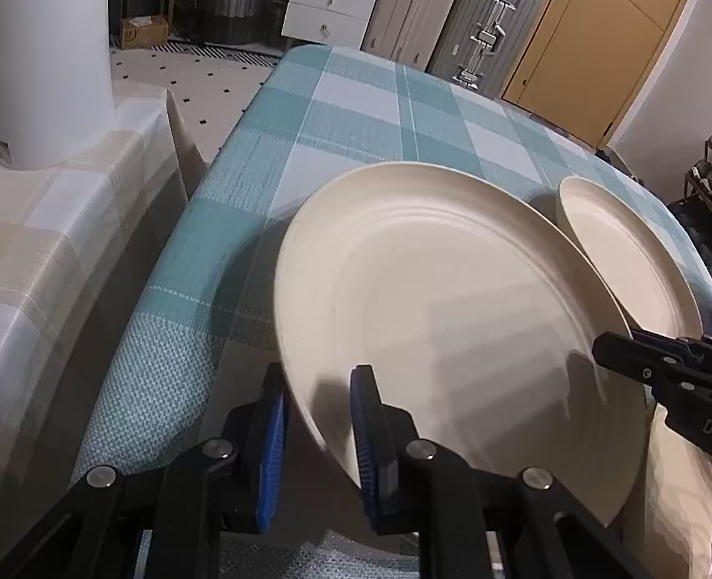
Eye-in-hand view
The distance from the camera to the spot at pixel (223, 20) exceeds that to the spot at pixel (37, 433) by 1204 millimetres.
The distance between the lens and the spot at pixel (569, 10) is 1709 millimetres.
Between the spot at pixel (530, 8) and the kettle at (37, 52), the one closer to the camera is the kettle at (37, 52).
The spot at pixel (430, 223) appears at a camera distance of 219 millimetres.
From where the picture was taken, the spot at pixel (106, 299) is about 362 millimetres away.
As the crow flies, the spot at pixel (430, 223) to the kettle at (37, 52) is 371 millimetres.
